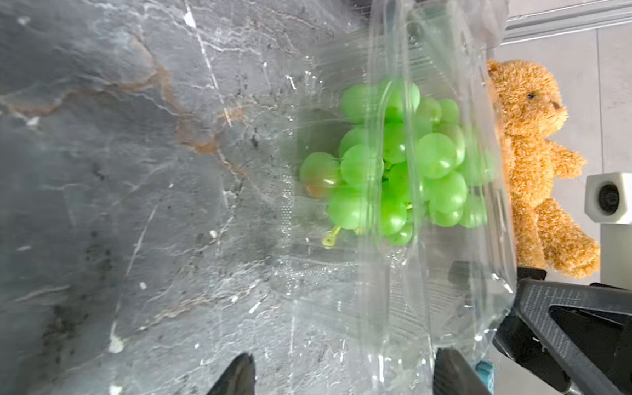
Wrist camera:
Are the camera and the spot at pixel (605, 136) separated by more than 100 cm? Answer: no
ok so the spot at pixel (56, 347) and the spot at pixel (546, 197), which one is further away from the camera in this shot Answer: the spot at pixel (546, 197)
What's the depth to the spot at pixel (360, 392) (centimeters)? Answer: 22.4 cm
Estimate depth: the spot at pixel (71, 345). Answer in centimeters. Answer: 9.8 cm
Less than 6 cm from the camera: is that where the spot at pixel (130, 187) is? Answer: no
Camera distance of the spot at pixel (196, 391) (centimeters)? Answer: 12.8 cm
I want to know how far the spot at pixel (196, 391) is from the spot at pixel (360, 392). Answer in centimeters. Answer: 12.6 cm
